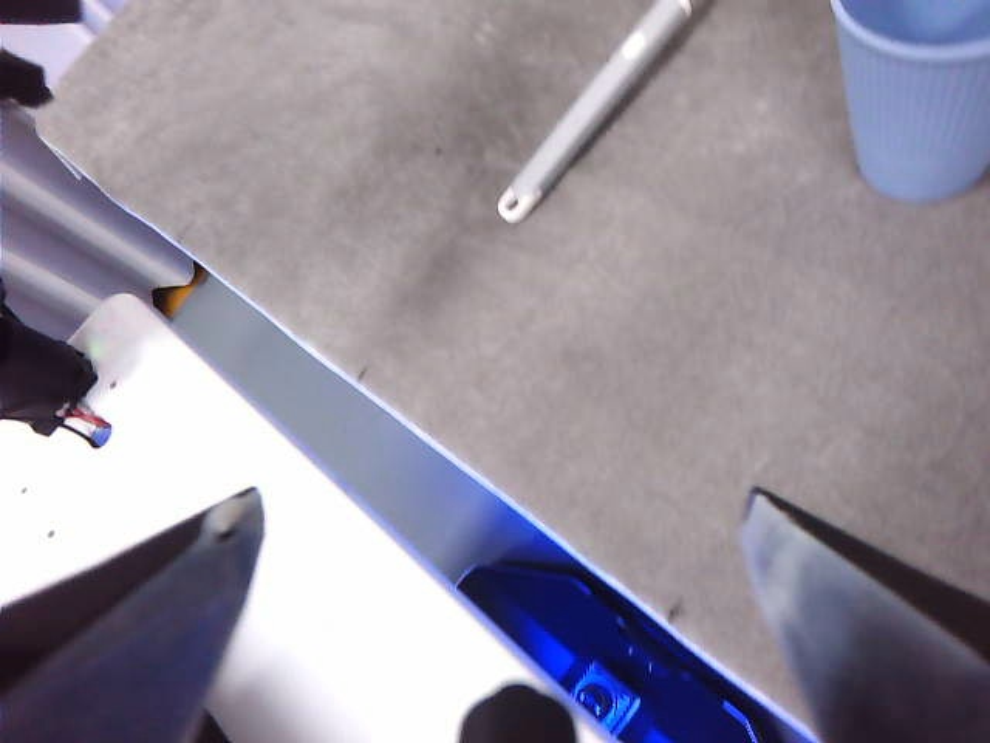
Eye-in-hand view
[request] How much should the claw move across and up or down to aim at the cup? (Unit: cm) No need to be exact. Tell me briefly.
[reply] Correction is 14 cm right and 9 cm up.
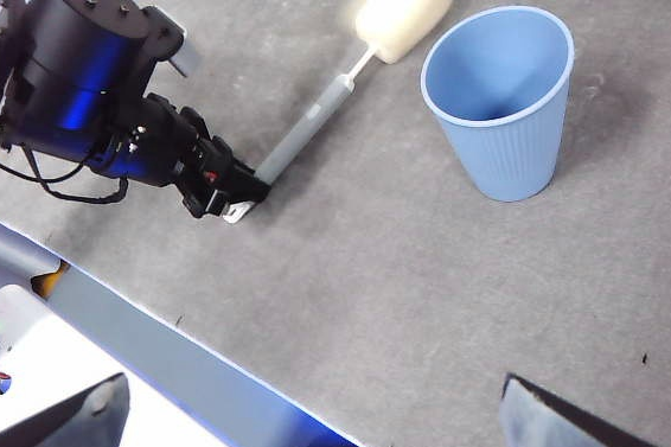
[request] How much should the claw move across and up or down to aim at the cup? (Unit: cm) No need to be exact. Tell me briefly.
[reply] Correction is 12 cm right and 7 cm up.
